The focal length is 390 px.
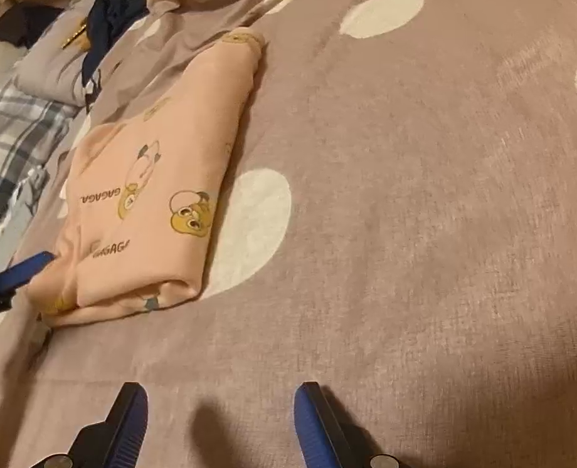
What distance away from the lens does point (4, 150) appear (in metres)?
0.668

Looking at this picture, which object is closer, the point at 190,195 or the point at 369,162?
the point at 369,162

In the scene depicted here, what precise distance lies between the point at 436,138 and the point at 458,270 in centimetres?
5.7

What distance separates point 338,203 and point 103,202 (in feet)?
0.570

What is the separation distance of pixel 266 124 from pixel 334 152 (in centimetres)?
6.5

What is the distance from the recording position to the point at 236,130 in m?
0.227

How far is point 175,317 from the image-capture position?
16.3cm

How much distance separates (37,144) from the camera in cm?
73.0

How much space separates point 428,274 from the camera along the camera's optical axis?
0.108 metres

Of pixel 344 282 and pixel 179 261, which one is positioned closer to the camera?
pixel 344 282

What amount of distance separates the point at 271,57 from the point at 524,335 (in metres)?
0.258

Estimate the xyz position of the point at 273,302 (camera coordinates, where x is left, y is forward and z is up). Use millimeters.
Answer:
(5, 135, -24)

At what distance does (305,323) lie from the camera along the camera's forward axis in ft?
0.403

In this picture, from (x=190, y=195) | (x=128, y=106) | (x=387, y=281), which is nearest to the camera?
(x=387, y=281)

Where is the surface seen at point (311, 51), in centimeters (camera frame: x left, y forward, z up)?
(-1.9, 24.3, 12.4)

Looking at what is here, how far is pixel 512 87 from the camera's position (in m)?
0.128

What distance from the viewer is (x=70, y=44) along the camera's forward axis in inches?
30.06

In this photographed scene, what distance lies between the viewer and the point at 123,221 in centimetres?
20.2

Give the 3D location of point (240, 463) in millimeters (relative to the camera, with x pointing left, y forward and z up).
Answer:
(13, 104, -70)

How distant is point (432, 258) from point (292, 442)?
0.222ft

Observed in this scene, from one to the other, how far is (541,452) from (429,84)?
0.145m

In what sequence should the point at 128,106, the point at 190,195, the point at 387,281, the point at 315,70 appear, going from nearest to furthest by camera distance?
the point at 387,281 < the point at 190,195 < the point at 315,70 < the point at 128,106

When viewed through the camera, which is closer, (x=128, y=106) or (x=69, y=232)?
(x=69, y=232)
